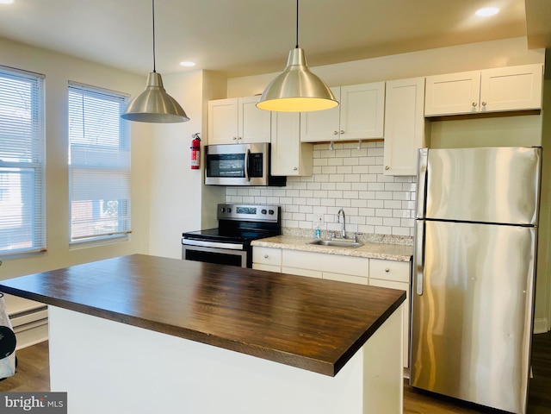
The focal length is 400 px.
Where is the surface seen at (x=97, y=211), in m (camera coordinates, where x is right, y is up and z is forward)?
(-1.77, -0.05, 3.95)

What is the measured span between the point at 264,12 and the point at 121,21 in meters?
1.04

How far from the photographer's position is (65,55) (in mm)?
3588

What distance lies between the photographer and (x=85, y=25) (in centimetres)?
290

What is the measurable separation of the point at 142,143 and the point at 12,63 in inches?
54.1

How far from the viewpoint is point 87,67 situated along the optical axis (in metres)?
3.78

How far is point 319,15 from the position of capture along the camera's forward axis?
8.73 ft

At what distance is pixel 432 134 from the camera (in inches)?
133

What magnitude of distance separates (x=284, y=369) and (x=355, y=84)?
2827mm

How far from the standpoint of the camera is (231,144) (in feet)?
12.8

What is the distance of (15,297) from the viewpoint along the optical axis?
3346 millimetres

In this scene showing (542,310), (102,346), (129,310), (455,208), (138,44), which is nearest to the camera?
(129,310)

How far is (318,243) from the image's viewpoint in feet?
12.0

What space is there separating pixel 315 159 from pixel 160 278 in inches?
84.9

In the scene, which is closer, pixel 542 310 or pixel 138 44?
pixel 138 44

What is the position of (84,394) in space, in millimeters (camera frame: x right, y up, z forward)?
(-1017, -999, 2111)

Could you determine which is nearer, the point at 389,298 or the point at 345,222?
the point at 389,298

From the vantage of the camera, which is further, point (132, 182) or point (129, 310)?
point (132, 182)

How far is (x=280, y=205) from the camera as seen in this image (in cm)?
406

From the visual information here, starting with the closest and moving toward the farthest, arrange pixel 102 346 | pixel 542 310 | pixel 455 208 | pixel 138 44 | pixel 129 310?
pixel 129 310 < pixel 102 346 < pixel 455 208 < pixel 138 44 < pixel 542 310

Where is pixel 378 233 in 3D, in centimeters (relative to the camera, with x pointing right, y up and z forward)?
(93, -24, 357)

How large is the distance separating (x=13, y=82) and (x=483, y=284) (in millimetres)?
3858

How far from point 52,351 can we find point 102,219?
6.40ft
